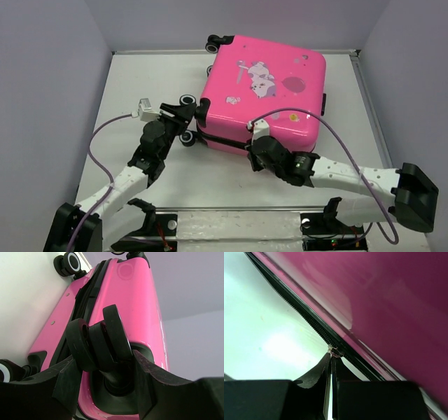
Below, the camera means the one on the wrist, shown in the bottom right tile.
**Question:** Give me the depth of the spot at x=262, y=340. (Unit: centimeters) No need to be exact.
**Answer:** 26 cm.

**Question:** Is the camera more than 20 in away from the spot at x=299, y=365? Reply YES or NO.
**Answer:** NO

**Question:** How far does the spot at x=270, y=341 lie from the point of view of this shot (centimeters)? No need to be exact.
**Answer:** Approximately 26 cm.

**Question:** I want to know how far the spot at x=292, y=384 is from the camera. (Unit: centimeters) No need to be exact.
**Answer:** About 3 cm.

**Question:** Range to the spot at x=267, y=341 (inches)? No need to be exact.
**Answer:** Maybe 10 in.

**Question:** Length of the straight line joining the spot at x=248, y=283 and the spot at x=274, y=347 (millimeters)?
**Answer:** approx 131 mm

